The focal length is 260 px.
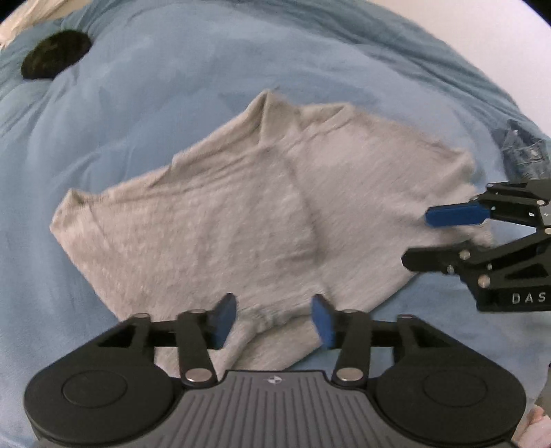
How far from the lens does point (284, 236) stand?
199mm

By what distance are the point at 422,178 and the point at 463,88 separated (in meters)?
0.512

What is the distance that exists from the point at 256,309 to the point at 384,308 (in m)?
0.108

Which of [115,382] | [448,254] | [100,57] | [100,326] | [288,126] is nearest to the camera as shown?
[115,382]

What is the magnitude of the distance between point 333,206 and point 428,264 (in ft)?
0.315

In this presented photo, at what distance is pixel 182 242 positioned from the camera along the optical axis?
0.619ft

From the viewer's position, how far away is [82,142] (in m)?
0.239

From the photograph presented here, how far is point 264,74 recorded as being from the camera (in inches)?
11.45

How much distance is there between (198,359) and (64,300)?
20.1 centimetres

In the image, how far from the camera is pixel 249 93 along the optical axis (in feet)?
0.897

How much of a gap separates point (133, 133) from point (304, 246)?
0.745 ft

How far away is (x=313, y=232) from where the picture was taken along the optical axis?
0.668ft

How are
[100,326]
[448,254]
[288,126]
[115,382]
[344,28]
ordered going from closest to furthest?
1. [115,382]
2. [448,254]
3. [100,326]
4. [288,126]
5. [344,28]

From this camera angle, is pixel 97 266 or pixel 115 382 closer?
pixel 115 382

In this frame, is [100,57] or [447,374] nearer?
[447,374]

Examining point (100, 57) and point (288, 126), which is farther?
point (100, 57)

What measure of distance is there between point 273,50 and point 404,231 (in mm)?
315

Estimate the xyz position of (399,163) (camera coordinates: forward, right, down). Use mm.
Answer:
(249, 132, -75)

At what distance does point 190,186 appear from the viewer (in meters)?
0.205

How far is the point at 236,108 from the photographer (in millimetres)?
262

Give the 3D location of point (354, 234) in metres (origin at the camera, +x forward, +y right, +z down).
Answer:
(0.209, 0.065, 0.001)

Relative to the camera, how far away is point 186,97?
26.9cm

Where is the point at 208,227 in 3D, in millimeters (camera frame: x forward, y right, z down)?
(195, -53, -5)
